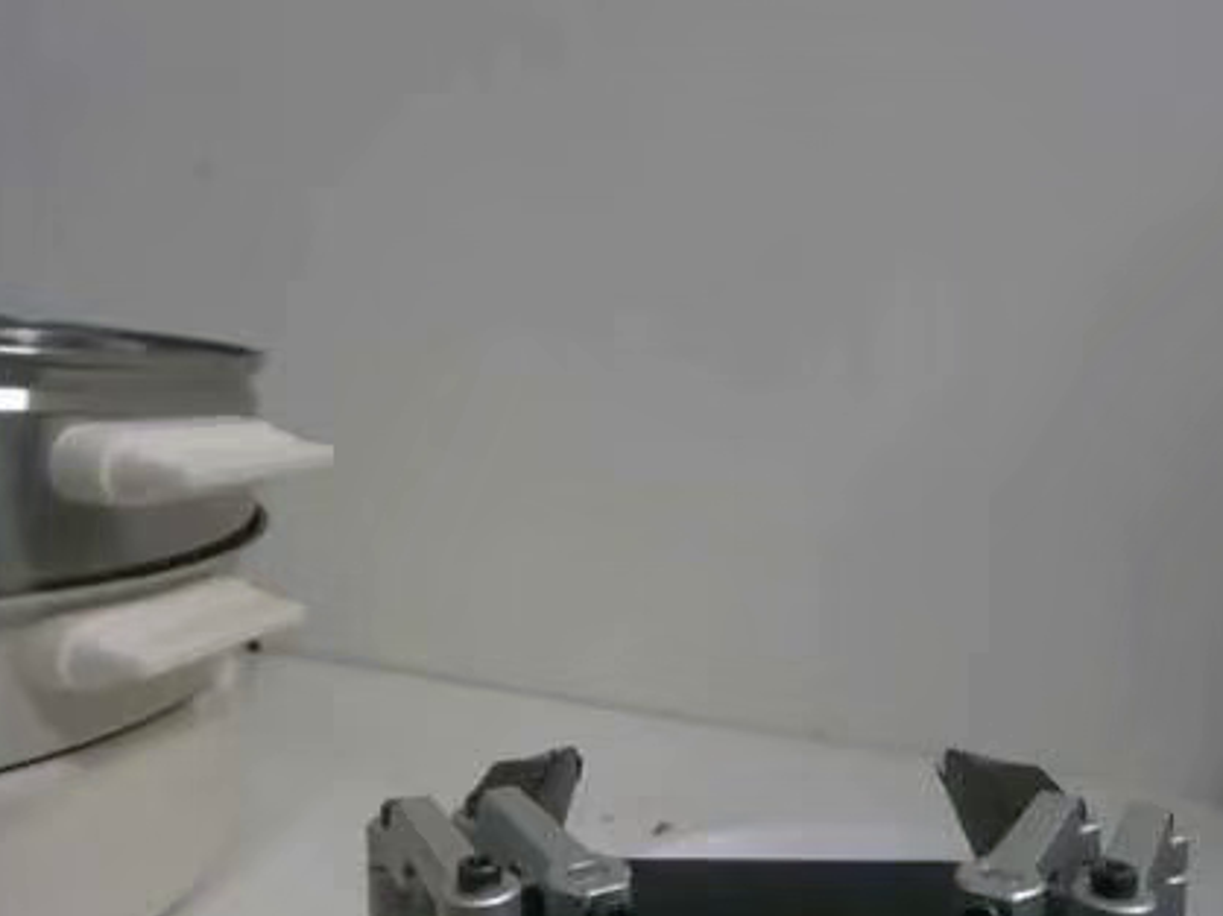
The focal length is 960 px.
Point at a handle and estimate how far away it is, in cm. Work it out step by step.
Location: (138, 460)
Edge pixels: (48, 462), (329, 462)
Span in the image = 329 - 48 = 281 px
True span: about 8.9 cm
Depth = focal length * true span / span in the image = 960 * 8.9 / 281 = 30.4 cm
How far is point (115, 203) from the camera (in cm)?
64.6
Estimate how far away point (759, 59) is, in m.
0.564
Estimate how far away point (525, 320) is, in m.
0.617
